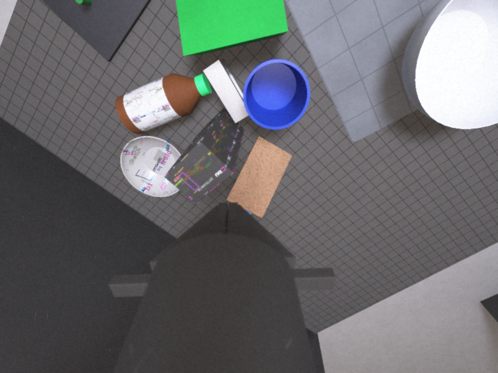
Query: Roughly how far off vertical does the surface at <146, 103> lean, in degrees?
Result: 75
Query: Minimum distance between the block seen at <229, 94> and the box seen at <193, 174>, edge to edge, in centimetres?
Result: 0.8
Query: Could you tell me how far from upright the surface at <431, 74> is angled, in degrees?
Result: 90
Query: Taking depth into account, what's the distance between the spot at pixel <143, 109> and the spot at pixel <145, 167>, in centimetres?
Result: 14.1
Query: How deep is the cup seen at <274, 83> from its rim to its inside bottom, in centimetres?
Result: 9.4
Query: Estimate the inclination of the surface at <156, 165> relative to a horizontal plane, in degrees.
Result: 0
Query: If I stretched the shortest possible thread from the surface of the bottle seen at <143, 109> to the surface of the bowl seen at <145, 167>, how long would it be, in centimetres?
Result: 0.5
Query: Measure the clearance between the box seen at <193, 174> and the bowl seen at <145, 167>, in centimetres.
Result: 3.8
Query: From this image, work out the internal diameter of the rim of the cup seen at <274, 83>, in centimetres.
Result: 7.8
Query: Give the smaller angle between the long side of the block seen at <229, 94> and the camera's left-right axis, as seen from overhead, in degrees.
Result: 59
